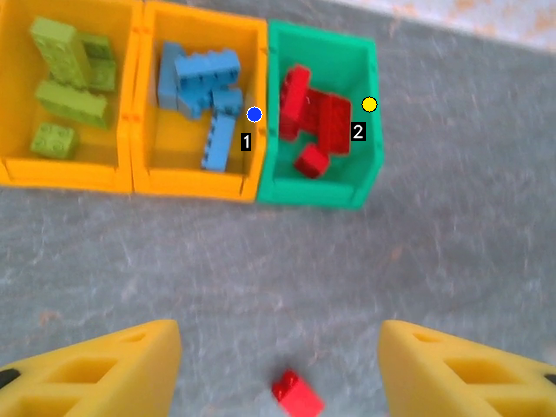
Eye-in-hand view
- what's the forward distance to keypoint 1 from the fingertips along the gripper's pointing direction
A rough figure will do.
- 0.28m.
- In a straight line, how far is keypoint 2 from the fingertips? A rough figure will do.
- 0.32m.
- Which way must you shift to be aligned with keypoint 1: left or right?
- Left.
